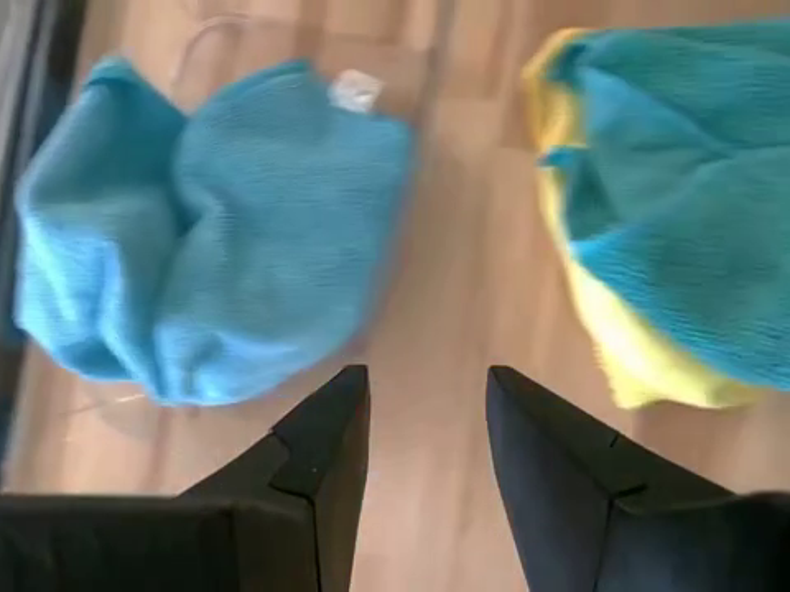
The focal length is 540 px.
To center the cloth near (208, 216) on the gripper's axis, what sideways and vertical motion is required?
A. left 8 centimetres, up 2 centimetres
B. right 8 centimetres, up 2 centimetres
A

you're the gripper. is the yellow towel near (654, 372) less than 30 centimetres from your fingertips?
A. Yes
B. No
A

How much more must the gripper move forward for its fingers to be level with the cloth near (208, 216)?
A. 8 centimetres
B. 11 centimetres
B

